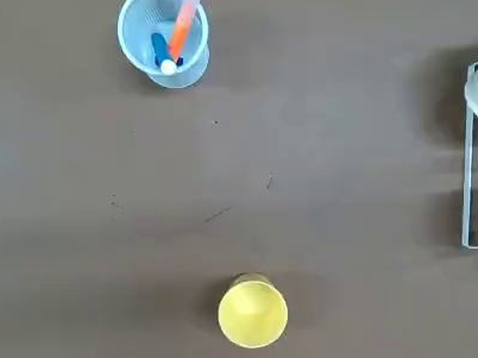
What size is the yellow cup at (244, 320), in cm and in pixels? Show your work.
Physical size ≈ 7.7 cm
Opposite edges: (227, 338), (276, 289)
Apparent size = √((276 − 227)² + (338 − 289)²) = 69 px
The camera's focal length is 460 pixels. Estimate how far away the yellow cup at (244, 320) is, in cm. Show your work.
Distance from the camera = focal length × physical size / apparent size = 460 × 7.7 / 69 = 51.3 cm
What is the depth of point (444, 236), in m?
0.579
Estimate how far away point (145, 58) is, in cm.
49.7
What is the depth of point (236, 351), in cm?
59.5
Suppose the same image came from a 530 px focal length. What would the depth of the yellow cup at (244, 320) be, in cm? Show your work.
Distance from the camera = focal length × physical size / apparent size = 530 × 7.7 / 69 = 59.1 cm
